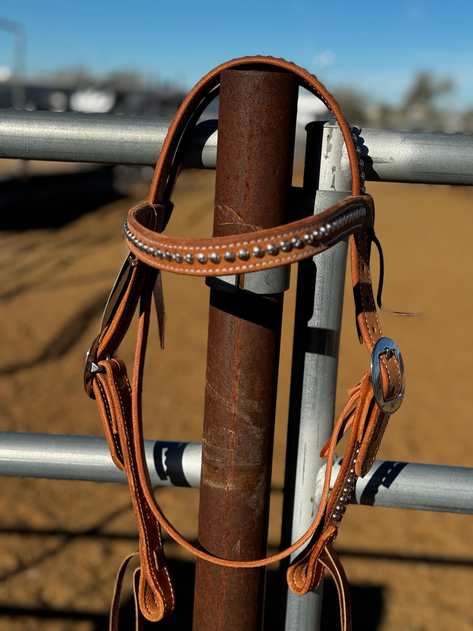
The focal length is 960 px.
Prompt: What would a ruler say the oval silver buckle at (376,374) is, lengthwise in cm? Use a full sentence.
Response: From one end to the other, the oval silver buckle at (376,374) is roughly 6.1 centimeters.

